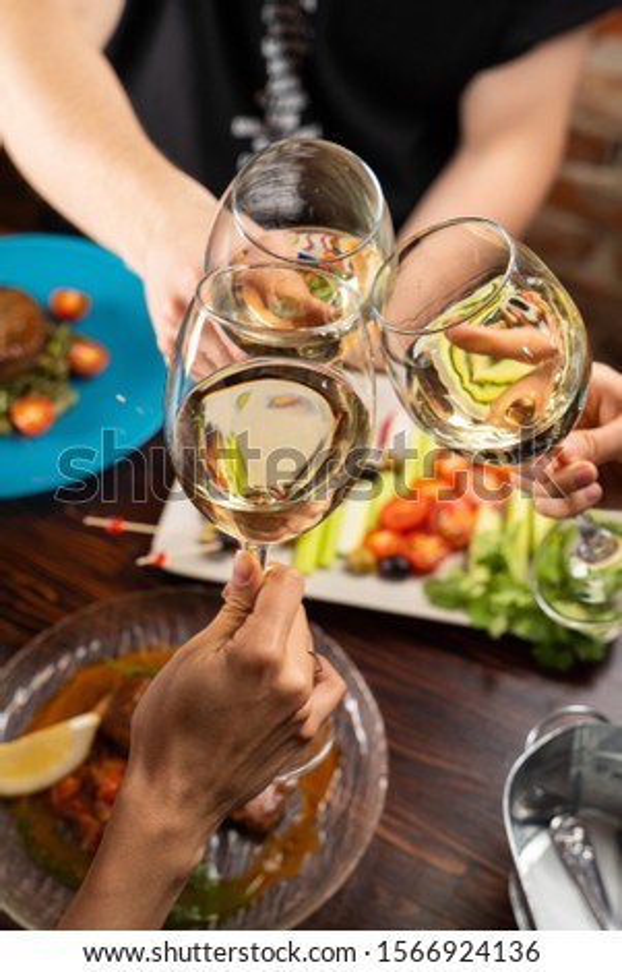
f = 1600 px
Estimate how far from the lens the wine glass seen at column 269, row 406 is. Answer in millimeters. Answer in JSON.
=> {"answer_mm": 630}
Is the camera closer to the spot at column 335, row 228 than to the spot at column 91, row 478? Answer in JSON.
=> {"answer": true}
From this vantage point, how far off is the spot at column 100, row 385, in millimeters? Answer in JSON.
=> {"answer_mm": 933}
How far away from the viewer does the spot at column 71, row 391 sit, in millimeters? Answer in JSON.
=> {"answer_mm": 933}
